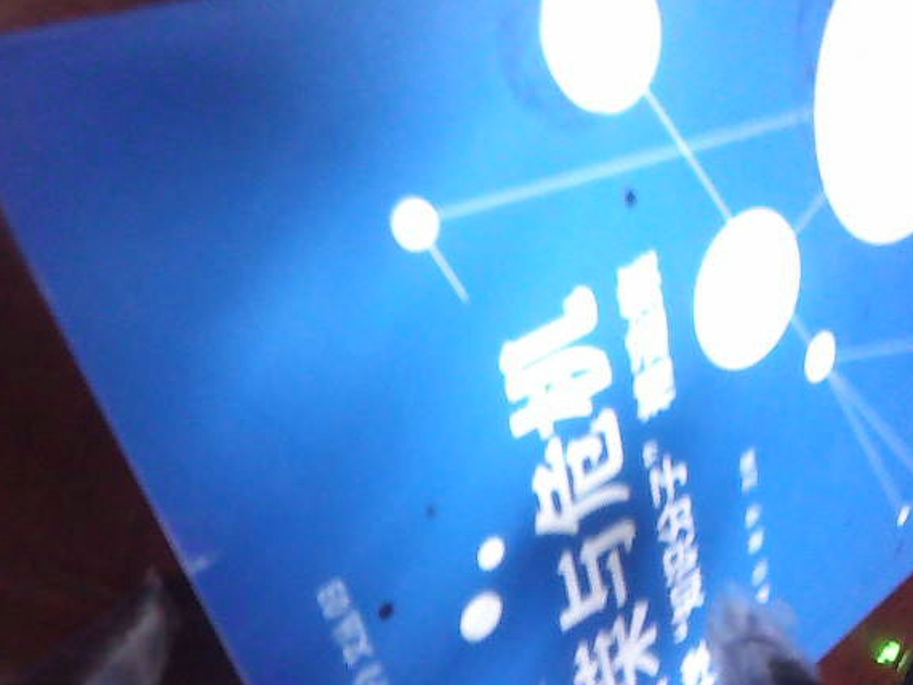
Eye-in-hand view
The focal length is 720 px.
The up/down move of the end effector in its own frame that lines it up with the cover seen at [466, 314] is 3.6 cm up.
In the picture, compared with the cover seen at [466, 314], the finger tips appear lower.
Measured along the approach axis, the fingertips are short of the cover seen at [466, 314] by 1.8 cm.
